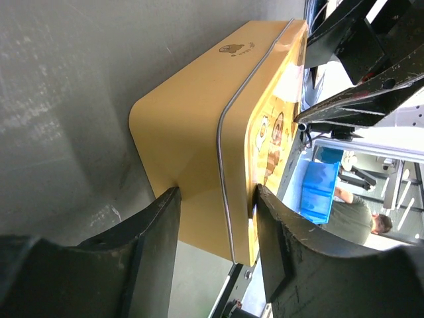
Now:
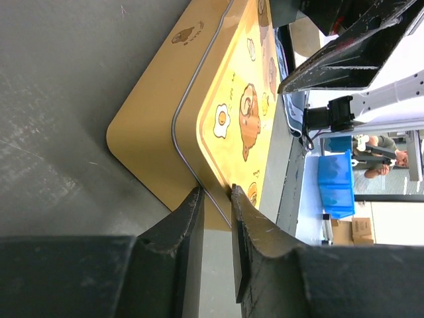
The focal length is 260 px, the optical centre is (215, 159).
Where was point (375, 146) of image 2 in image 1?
[360, 169]
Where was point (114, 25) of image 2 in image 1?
out of view
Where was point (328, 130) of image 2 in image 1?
[329, 135]
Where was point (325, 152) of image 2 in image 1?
[315, 159]
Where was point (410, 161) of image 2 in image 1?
[388, 191]
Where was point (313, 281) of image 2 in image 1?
on the gripper
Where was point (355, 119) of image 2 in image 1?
[354, 132]
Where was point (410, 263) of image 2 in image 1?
on the gripper
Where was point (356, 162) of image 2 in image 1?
[339, 179]
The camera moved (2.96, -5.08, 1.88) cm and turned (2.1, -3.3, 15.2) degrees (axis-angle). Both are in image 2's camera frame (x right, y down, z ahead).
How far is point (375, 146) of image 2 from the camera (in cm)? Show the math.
Match in image 1: (360, 169)
Lens distortion: small
With the camera's turn undone = (360, 169) rotated by (-2.1, 3.3, -15.2) degrees = (379, 137)
Parallax in y = 137 - 146 = -9 px, too small to triangulate
Depth by eye ≈ 147.8 cm
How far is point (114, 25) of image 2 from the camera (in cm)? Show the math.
Match in image 1: out of view, so can't triangulate
Depth by eye ≈ 15.0 cm
